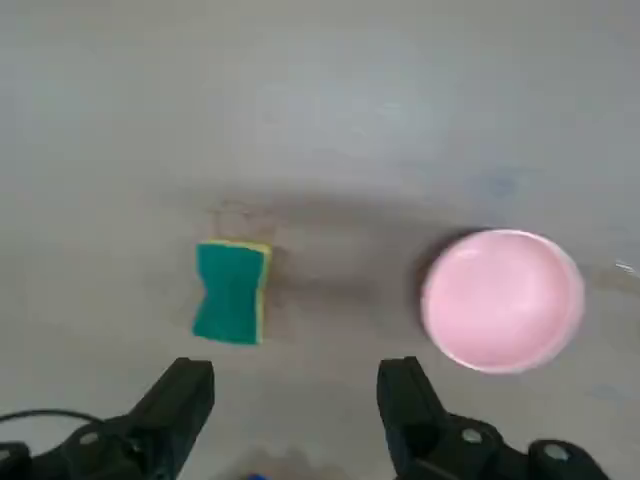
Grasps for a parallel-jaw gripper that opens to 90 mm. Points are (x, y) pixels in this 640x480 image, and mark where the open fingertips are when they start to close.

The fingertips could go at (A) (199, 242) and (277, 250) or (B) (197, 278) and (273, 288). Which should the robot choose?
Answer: B

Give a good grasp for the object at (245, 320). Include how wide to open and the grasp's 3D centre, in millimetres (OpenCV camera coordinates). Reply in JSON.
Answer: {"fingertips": [[197, 283], [276, 293]], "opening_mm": 85, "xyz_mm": [-92, 47, 410]}

